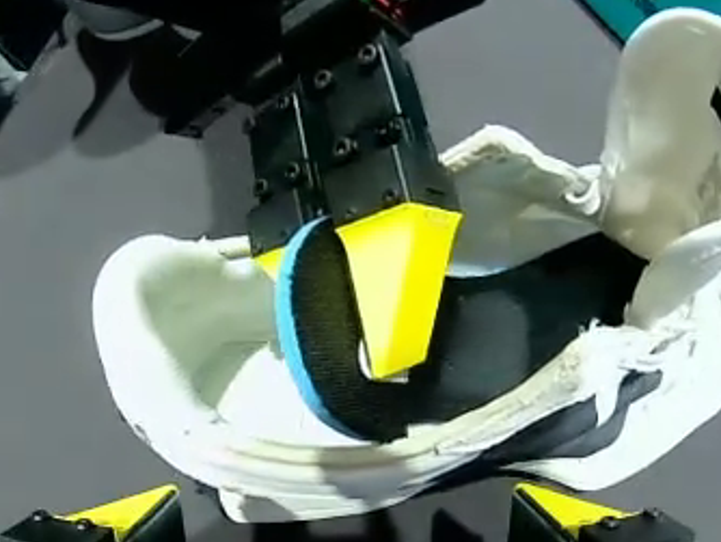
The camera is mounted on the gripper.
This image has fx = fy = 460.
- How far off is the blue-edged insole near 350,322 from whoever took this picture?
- 103 millimeters
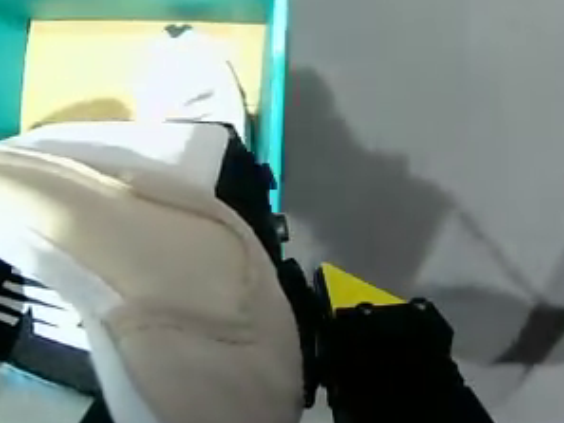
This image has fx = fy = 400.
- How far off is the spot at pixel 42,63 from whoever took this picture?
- 356 millimeters
